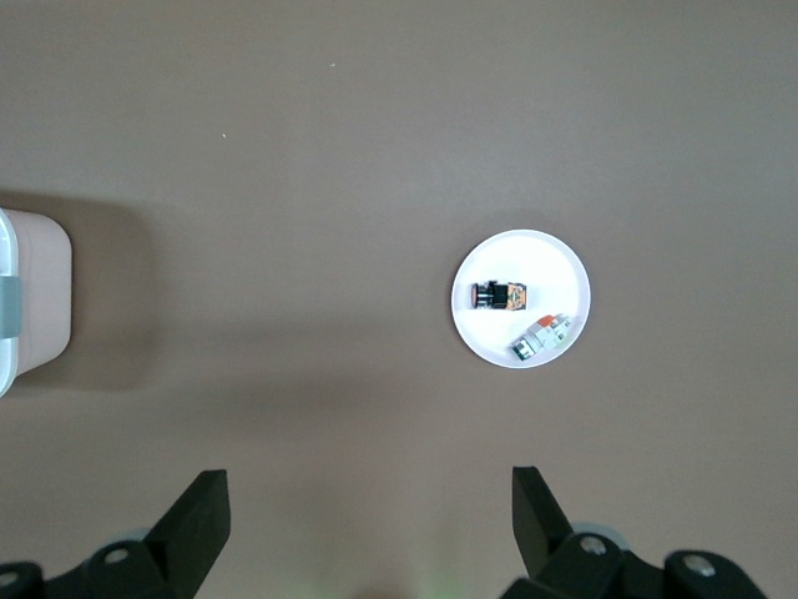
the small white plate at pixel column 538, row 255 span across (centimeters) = 18.5
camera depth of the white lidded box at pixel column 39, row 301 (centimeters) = 55.8
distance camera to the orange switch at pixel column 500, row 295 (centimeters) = 62.8
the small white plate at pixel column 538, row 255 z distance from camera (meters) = 0.641
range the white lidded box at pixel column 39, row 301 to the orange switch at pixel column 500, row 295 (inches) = 21.9
